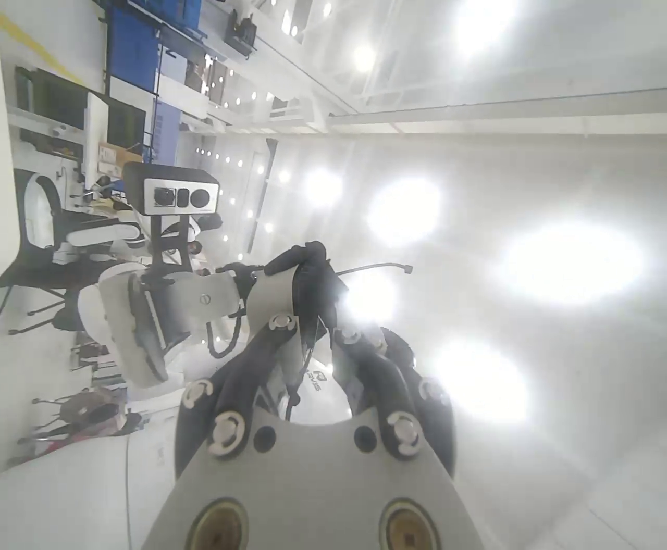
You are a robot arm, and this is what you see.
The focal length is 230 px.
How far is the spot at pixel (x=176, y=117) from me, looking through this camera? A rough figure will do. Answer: 524 cm
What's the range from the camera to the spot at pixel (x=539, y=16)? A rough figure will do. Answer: 314 cm
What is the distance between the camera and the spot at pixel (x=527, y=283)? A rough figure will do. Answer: 349 cm
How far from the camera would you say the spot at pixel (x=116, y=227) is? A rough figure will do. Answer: 208 cm
